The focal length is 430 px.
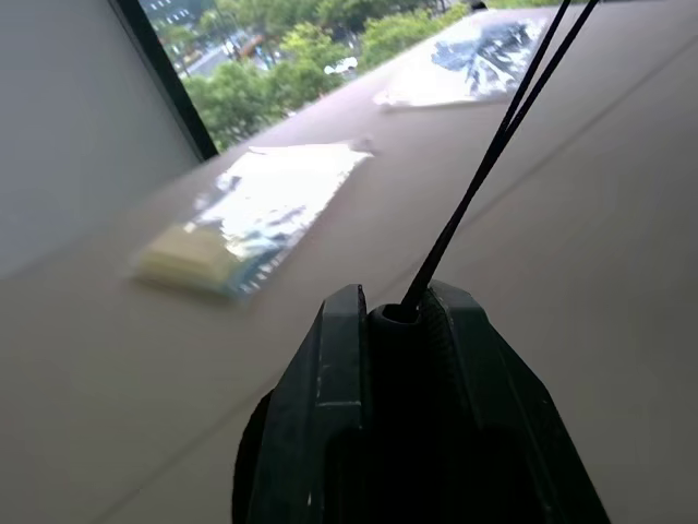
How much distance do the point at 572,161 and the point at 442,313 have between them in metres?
0.263

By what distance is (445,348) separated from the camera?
0.070 m

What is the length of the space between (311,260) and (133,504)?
0.170 meters

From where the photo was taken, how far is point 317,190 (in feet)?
1.193

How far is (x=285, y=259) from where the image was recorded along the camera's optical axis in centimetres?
30.6

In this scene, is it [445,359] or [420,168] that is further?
[420,168]

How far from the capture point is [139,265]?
14.10 inches

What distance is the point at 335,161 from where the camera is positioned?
0.396 m

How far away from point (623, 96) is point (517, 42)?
199 mm

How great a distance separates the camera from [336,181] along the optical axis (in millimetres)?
363

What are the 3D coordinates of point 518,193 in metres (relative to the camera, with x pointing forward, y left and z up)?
(0.278, -0.110, 0.048)

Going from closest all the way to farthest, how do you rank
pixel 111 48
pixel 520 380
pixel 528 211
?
pixel 520 380 → pixel 528 211 → pixel 111 48

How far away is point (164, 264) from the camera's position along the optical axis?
0.344 metres

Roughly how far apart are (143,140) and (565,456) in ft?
3.082

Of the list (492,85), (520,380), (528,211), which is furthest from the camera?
(492,85)

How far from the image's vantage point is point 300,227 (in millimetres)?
329

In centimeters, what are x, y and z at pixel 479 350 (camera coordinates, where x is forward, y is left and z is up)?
(6.7, -2.0, -1.3)

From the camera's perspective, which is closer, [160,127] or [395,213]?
[395,213]

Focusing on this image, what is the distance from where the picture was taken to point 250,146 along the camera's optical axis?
0.523 metres

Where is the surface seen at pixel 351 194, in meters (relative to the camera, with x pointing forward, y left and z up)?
(0.341, -0.002, 0.058)

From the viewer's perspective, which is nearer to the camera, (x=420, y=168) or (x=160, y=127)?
(x=420, y=168)

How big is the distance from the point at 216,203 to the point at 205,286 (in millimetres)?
122

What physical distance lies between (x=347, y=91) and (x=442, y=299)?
0.533m
